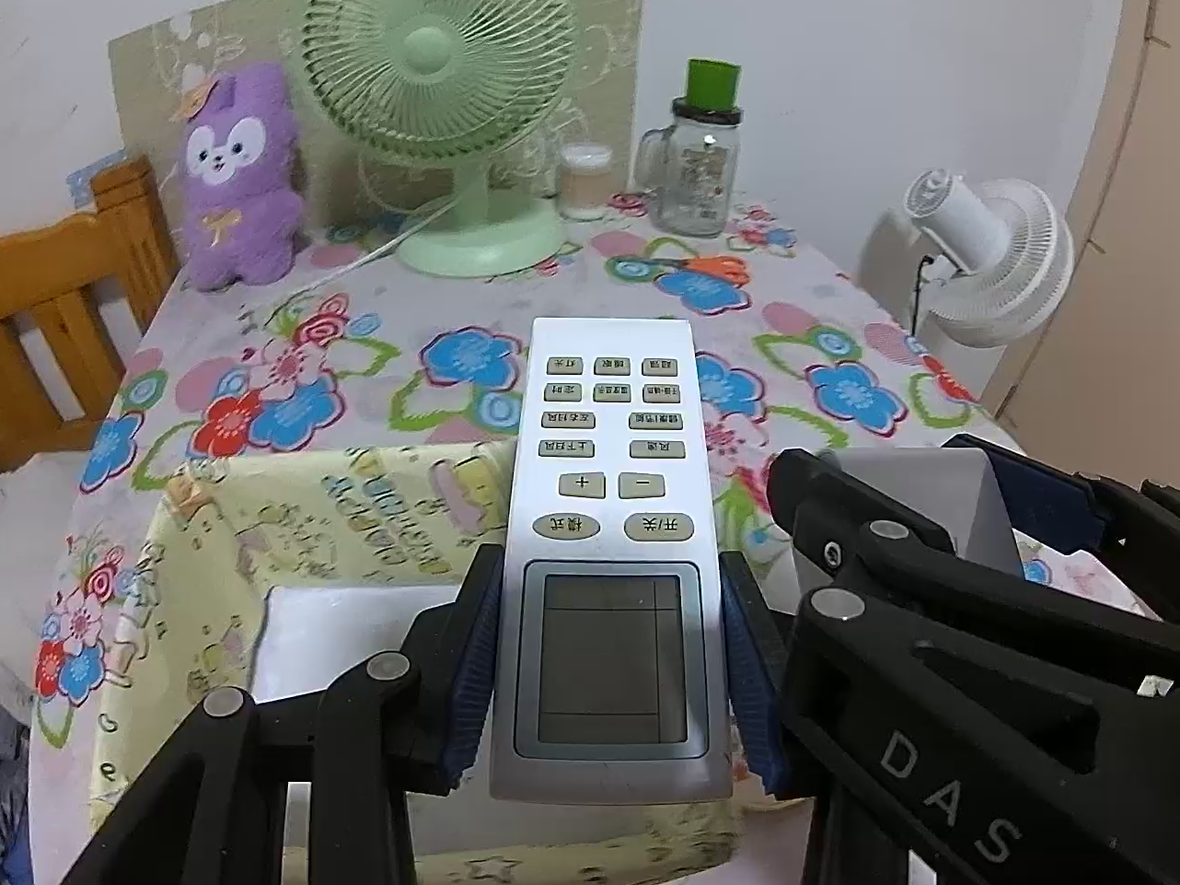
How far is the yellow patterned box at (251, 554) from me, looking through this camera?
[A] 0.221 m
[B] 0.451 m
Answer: [A]
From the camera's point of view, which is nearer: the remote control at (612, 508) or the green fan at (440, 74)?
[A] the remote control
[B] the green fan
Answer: [A]
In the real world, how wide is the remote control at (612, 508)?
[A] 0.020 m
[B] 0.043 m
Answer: [B]
